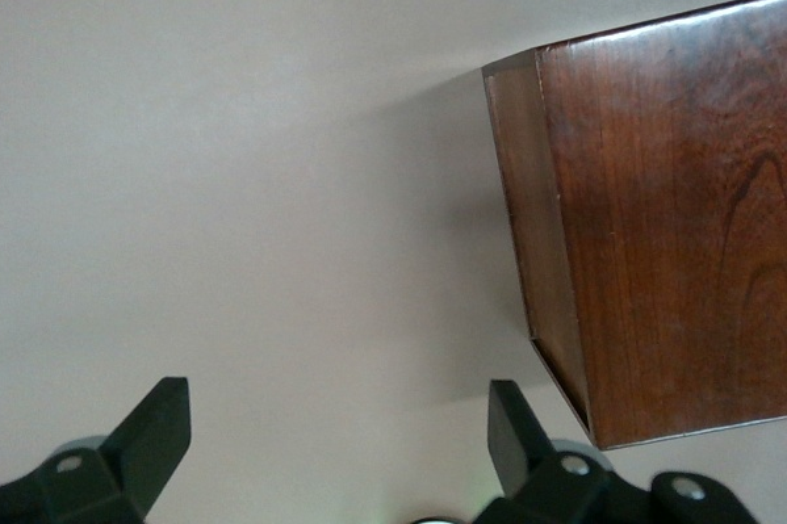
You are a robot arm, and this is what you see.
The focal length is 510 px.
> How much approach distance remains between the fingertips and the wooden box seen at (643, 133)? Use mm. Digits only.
224
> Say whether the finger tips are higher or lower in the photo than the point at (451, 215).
lower
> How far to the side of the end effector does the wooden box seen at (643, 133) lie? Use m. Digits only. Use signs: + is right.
0.214
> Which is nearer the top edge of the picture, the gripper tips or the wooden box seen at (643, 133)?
the wooden box seen at (643, 133)
